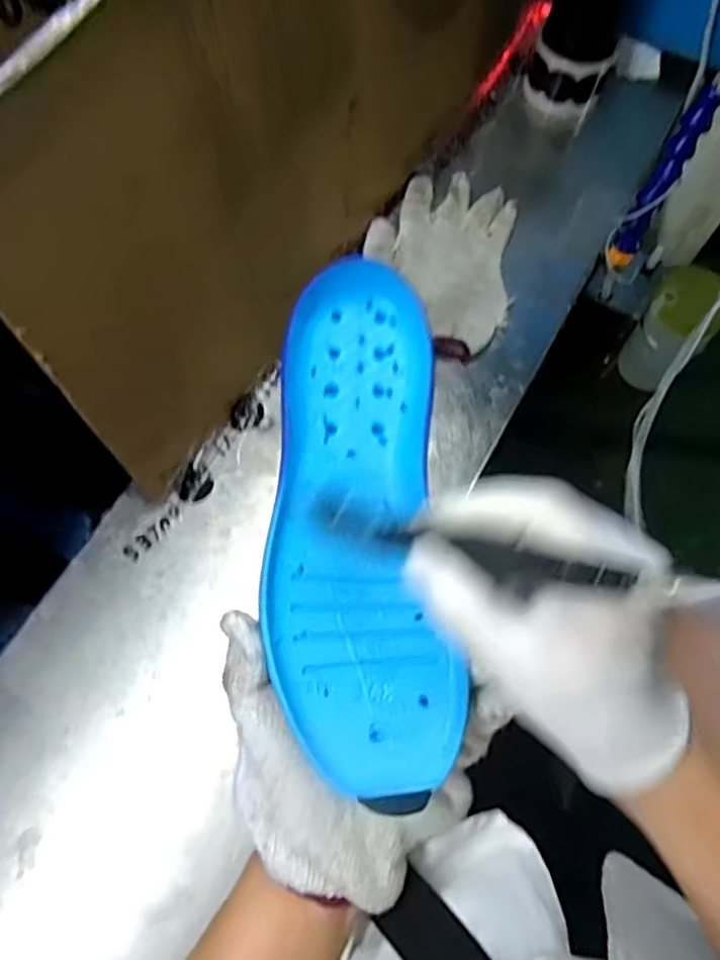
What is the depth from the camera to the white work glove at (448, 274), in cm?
61.4
